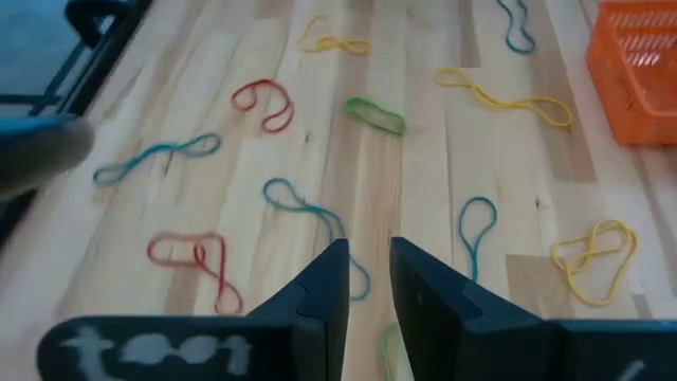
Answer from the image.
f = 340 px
> Would the gripper have to move left or right to meet the small square orange plastic bin @ (633, 43)? Tell me briefly.
My answer: right.
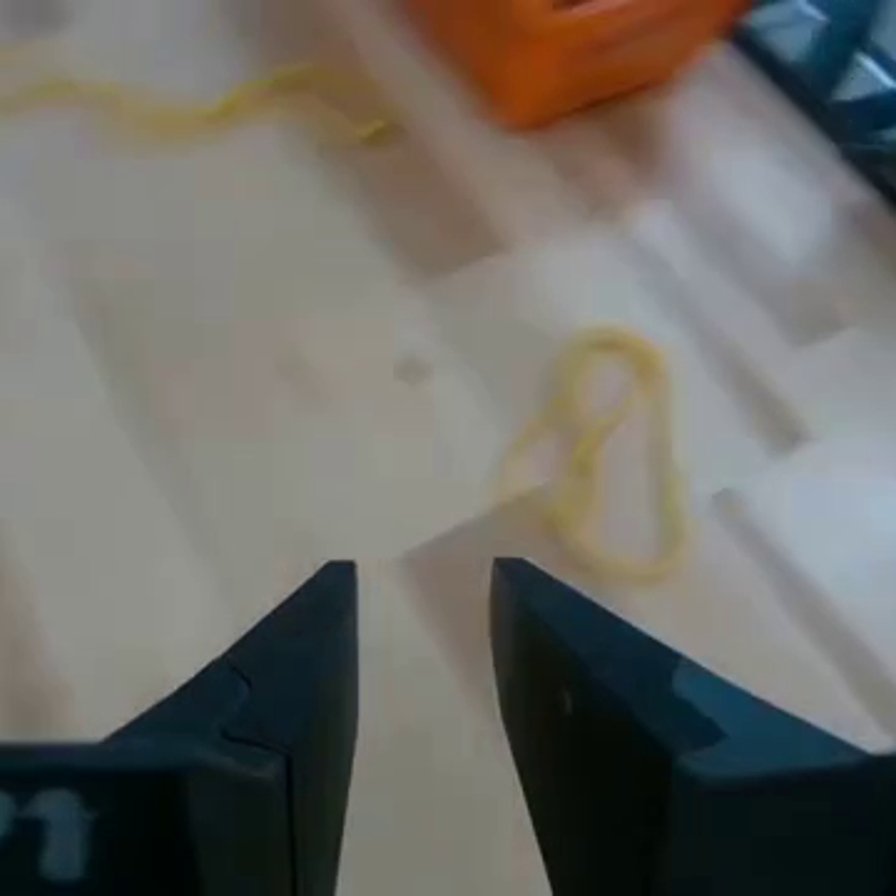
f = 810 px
> Would the gripper have to move left or right to meet the small square orange plastic bin @ (556, 53)? Tell me briefly.
My answer: right.
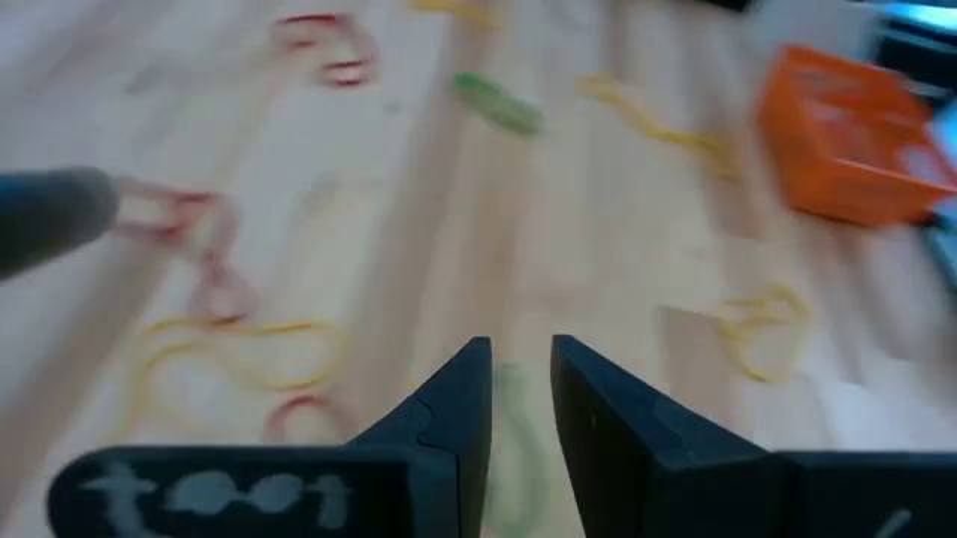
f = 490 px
> Would the gripper have to move left or right to meet the small square orange plastic bin @ (865, 171)? Tell me briefly.
My answer: right.
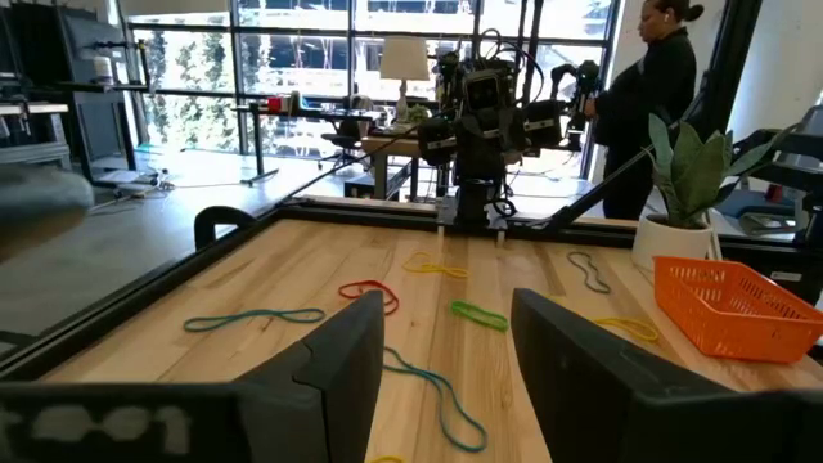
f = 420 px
> Would the gripper have to move left or right to meet the small square orange plastic bin @ (747, 322)? Tell me briefly.
My answer: right.
